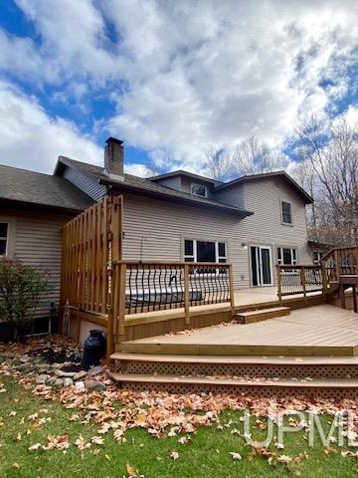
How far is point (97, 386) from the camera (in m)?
4.205
